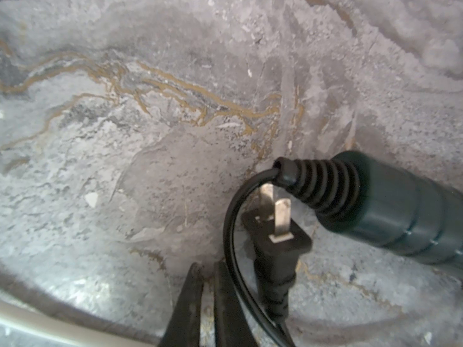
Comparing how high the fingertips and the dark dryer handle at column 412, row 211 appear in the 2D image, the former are lower.
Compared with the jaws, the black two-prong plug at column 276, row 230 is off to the right.
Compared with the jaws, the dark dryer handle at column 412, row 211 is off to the right.
